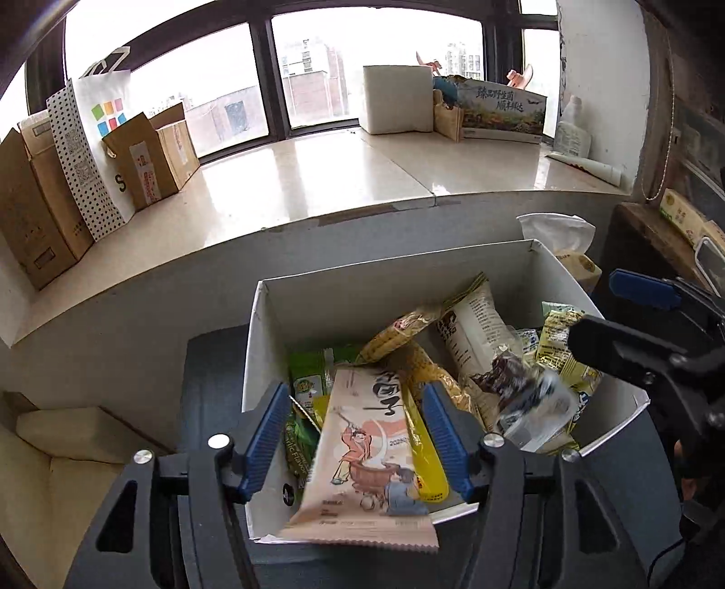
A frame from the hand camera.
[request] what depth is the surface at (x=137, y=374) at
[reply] 15.0in or so.
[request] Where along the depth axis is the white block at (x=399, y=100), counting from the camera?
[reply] 19.4in.
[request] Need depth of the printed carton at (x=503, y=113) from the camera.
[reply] Looks like 18.8in.
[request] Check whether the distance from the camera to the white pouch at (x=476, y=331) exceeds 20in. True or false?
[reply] False.
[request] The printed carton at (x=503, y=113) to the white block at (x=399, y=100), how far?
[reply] 10.2in or so.
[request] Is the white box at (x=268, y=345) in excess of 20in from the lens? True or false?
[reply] False.
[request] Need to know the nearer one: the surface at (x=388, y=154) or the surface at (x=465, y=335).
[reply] It's the surface at (x=465, y=335).
